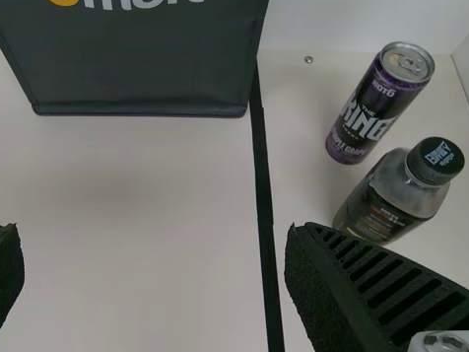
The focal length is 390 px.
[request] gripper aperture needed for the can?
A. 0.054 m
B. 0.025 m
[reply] A.
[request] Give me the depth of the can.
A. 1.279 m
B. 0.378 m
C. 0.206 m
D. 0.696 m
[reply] B.
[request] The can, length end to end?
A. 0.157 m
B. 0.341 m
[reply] A.
